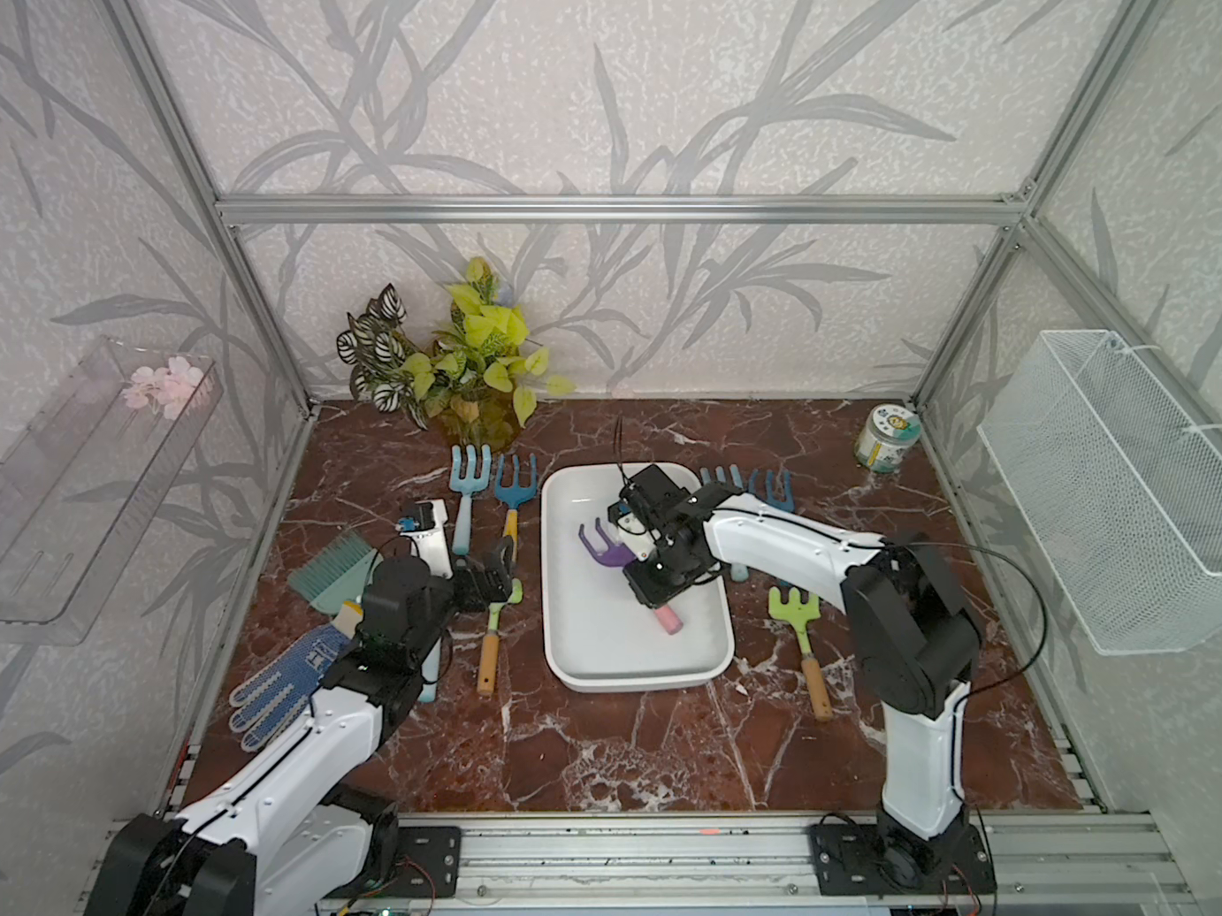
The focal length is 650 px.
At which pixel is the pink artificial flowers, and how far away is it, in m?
(169, 389), 0.781 m
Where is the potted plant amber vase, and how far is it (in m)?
(471, 377), 1.022 m
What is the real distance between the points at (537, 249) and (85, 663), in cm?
80.6
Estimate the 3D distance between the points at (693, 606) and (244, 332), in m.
0.85
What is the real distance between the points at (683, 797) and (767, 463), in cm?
56.4
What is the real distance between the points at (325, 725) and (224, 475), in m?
0.62
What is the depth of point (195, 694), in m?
0.93
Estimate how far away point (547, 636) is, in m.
0.86
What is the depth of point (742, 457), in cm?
114.7
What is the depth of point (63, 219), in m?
0.71
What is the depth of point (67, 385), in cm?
71.2
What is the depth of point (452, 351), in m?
0.97
